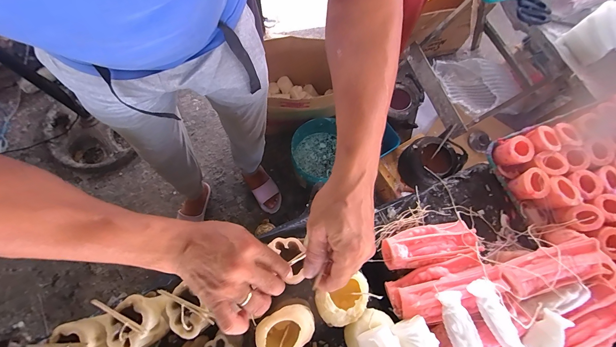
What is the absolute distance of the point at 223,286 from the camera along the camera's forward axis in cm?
28.9

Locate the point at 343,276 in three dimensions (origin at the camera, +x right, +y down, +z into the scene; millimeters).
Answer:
(38, 110, 289)

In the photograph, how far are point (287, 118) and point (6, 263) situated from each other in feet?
4.082

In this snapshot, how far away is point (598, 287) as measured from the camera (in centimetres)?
42.0

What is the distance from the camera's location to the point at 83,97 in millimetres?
498

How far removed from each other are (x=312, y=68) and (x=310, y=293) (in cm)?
90.7

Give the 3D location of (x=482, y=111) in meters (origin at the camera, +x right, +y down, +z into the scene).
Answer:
(0.689, -0.244, 1.066)

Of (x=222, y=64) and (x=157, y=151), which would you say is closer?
(x=222, y=64)

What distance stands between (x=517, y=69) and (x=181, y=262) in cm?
148.5

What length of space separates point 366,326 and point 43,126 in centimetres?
156.3

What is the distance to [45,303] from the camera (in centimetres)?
101.0

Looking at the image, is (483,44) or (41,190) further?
(483,44)

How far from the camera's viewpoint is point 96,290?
3.403 ft

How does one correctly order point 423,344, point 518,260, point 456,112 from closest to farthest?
1. point 423,344
2. point 518,260
3. point 456,112

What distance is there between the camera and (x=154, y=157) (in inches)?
28.74

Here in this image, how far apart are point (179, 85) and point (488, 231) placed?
0.623 m

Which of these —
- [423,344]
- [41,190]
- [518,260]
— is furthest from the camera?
[518,260]

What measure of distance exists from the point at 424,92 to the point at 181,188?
1078mm

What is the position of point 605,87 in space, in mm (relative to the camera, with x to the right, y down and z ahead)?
(662, -191, 599)

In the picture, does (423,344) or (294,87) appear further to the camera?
(294,87)

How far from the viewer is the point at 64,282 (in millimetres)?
1027

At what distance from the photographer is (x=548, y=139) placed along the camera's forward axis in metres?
0.508

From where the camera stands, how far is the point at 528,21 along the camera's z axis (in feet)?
2.097
